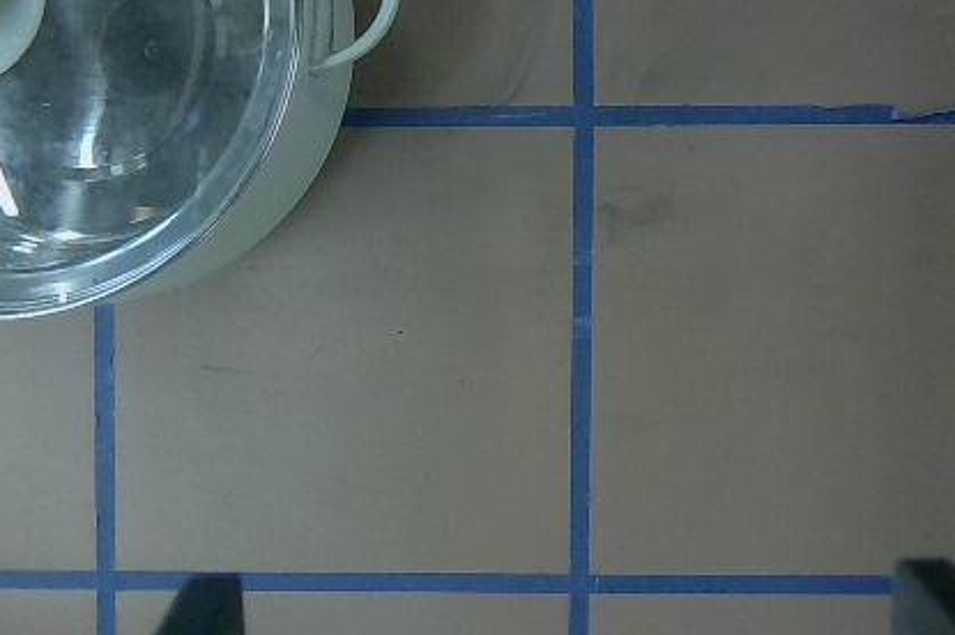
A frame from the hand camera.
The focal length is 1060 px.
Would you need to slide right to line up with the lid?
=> No.
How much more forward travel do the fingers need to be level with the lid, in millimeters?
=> Approx. 219 mm.
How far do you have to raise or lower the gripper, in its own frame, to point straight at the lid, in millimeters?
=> 94 mm up.
